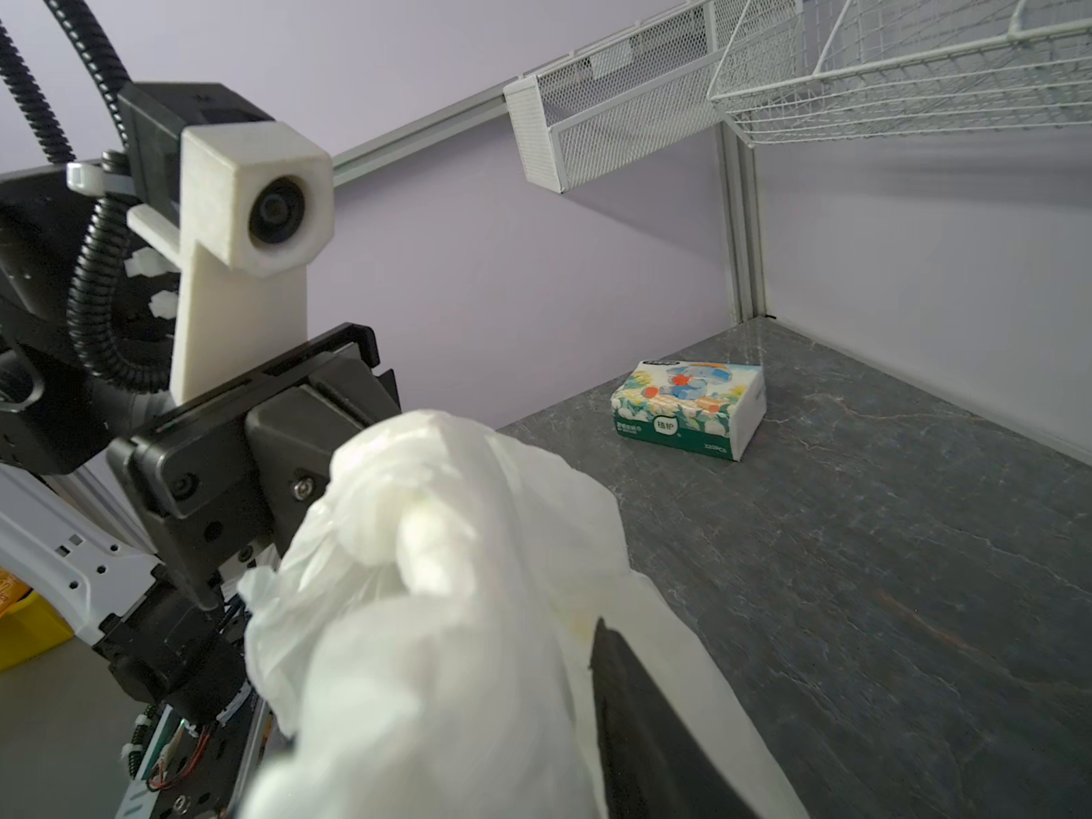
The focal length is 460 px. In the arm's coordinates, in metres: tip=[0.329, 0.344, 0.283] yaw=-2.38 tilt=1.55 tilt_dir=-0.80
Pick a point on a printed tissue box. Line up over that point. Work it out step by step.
Printed tissue box: at (690, 408)
Going straight down, the gripper lands: below the image
Gap right in the image: about 0.152 m
Gap up in the image: about 0.355 m
Image right, in the arm's axes = (cos(yaw), sin(yaw)) = (cos(-2.38), sin(-2.38)) = (-0.724, -0.690)
Image up, in the arm's axes = (-sin(yaw), cos(yaw)) = (0.690, -0.724)
Move = gap right * image right + gap up * image up = 0.152 * (-0.724, -0.690) + 0.355 * (0.690, -0.724) = (0.135, -0.362) m
Target = tip + move = (0.329, 0.344) + (0.135, -0.362) = (0.464, -0.018) m
Distance to move = sqrt(0.135^2 + (-0.362)^2) = 0.386 m
Lined up before moving (within 0.02 m)? 0.386 >= 0.02, so no
